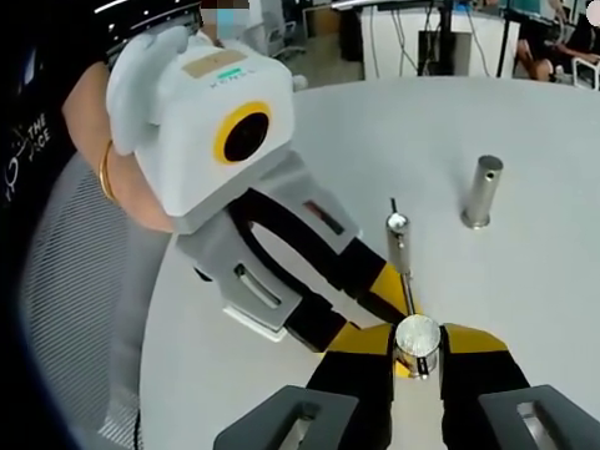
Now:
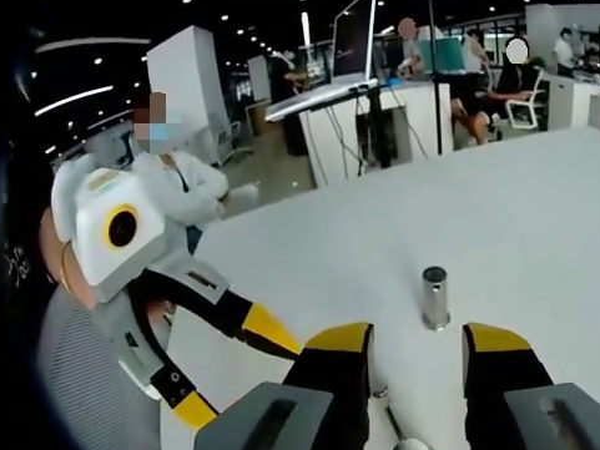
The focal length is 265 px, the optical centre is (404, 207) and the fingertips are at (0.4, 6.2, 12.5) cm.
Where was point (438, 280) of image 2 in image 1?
[494, 169]
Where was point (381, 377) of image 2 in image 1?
[404, 265]
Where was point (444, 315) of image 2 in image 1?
[485, 216]
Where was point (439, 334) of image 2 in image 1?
[475, 233]
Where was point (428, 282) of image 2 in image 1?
[482, 169]
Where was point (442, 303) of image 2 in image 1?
[488, 199]
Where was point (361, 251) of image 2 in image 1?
[410, 139]
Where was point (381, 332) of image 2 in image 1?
[414, 222]
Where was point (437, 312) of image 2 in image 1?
[480, 208]
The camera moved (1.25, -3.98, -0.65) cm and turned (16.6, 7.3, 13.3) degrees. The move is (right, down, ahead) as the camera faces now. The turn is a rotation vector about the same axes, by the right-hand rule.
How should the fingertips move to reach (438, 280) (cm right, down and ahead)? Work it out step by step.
Same point in image 1: (494, 169)
Lens distortion: too large to triangulate
Depth ≈ 19.3 cm
Right of the camera ≈ 2.6 cm
Down from the camera ≈ 5.5 cm
Offset = (right, down, depth) - fingertips = (2.6, 5.5, 19.3) - (0.4, 6.2, 12.5) = (2.2, -0.7, 6.8) cm
Between the fingers? no
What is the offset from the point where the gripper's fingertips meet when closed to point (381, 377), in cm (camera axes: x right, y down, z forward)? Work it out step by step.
Same point in image 1: (404, 265)
Lens distortion: too large to triangulate
Depth ≈ 18.5 cm
Right of the camera ≈ -2.0 cm
Down from the camera ≈ 14.0 cm
Offset = (right, down, depth) - fingertips = (-2.0, 14.0, 18.5) - (0.4, 6.2, 12.5) = (-2.4, 7.8, 6.0) cm
Between the fingers? no
